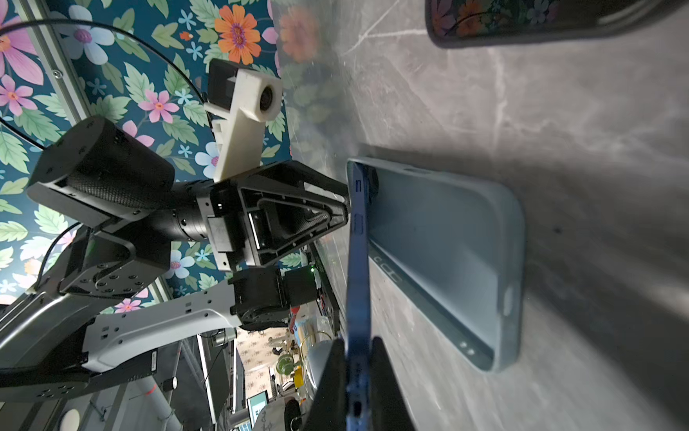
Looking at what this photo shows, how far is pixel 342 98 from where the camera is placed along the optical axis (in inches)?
8.69

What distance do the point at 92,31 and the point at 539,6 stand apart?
74.3cm

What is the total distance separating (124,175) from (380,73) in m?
0.204

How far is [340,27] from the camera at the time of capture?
19.6 centimetres

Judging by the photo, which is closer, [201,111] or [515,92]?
[515,92]

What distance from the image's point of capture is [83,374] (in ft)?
1.243

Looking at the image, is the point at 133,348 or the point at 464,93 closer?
the point at 464,93

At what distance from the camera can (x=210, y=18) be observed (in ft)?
1.790

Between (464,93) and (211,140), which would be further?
(211,140)

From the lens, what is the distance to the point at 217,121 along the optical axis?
0.730 feet

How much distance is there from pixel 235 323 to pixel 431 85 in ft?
1.471

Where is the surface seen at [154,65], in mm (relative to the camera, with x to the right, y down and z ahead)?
(-398, -297, 554)

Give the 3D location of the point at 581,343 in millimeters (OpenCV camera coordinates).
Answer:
(68, 34, 75)

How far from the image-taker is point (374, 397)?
6.5cm

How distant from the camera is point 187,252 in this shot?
76.2cm

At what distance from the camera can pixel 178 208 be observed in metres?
0.240

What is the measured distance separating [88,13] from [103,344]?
54.6 centimetres
